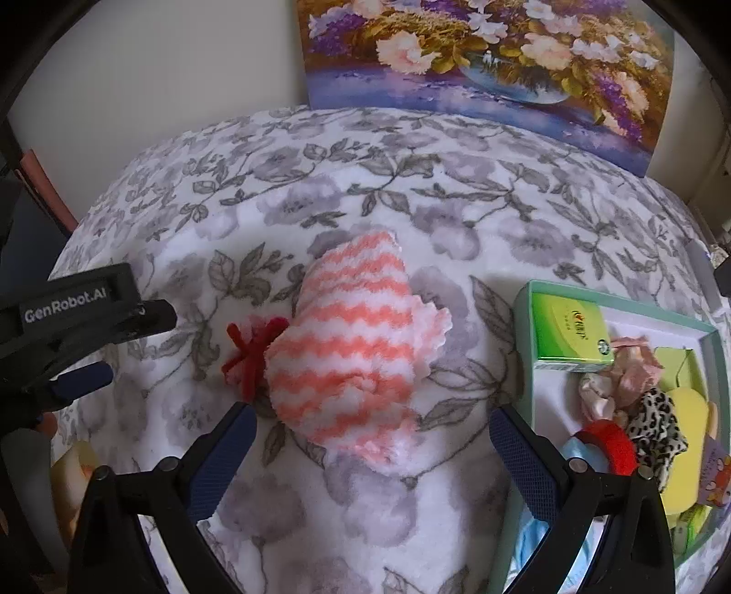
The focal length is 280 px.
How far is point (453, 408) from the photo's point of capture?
15.5cm

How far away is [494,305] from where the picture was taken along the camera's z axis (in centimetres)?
18.2

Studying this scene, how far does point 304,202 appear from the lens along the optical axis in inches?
9.37

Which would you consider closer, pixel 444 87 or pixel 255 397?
pixel 255 397

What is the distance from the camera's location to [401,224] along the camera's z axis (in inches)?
8.58

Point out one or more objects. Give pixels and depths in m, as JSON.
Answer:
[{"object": "tray", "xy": [526, 347], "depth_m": 0.145}, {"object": "cloth", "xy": [352, 352], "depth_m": 0.142}]

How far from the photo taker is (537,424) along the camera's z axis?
0.143 m

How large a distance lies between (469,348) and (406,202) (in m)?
0.138

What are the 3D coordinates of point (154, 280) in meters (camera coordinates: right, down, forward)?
(-0.214, -0.041, 0.216)

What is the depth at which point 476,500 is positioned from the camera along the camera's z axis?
0.129 metres

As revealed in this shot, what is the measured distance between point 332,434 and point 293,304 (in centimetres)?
9.9

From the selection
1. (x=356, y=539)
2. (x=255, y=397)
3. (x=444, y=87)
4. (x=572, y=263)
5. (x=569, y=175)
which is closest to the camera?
(x=356, y=539)

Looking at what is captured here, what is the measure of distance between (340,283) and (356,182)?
13.7 centimetres

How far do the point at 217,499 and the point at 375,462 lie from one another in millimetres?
91

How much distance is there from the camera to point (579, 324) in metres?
0.142

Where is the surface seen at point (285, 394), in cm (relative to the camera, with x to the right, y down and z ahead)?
(-4.1, 3.5, 12.9)

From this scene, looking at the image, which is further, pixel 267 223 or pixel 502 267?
pixel 267 223

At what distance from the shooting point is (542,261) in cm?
19.6
